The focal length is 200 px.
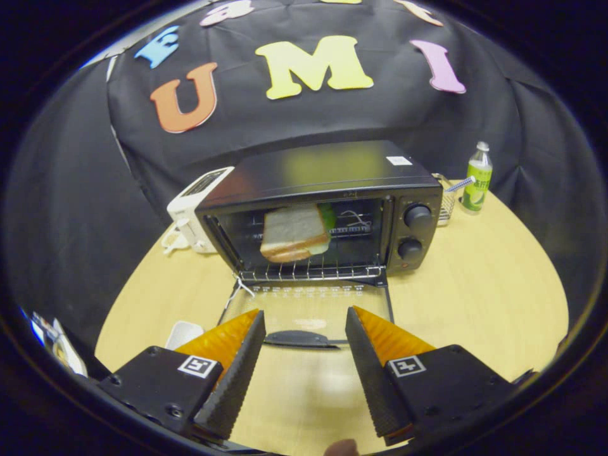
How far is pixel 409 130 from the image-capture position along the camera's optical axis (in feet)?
1.706

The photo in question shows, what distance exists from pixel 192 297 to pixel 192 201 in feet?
0.708

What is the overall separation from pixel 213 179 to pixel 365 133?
0.467 m

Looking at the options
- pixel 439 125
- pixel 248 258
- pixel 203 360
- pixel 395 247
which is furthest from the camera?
pixel 439 125

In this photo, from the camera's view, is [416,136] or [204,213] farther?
[416,136]

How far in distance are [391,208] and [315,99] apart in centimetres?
52.8

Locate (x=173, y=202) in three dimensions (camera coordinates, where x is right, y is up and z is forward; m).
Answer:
(-0.285, 0.065, 0.375)

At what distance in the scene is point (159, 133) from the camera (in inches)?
22.27

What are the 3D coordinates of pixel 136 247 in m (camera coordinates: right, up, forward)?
(-0.762, -0.098, 0.683)

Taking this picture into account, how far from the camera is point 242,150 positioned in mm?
607

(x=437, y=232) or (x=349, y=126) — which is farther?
(x=349, y=126)

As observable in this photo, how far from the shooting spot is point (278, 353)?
0.736 feet

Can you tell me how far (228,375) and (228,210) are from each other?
212mm

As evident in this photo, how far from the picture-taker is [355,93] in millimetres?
480

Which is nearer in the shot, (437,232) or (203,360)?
(203,360)

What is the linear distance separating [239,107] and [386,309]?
725 mm

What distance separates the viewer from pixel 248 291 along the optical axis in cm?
32.7

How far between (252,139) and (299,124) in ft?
0.522

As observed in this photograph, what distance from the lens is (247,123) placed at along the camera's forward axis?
55.9 cm

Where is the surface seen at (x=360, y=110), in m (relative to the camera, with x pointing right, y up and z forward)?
(0.172, 0.416, 0.509)

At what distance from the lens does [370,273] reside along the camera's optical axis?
274mm

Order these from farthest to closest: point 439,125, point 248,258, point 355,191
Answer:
1. point 439,125
2. point 248,258
3. point 355,191

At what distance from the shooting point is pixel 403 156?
25.9 centimetres
